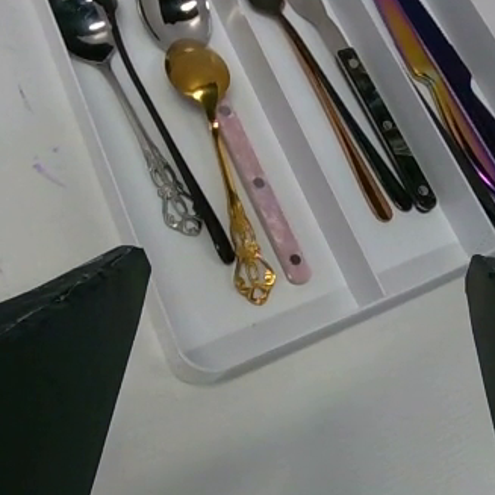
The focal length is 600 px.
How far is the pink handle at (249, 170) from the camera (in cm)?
33.4
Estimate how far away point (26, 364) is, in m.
0.094
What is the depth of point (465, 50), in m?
0.418
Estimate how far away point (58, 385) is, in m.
0.105
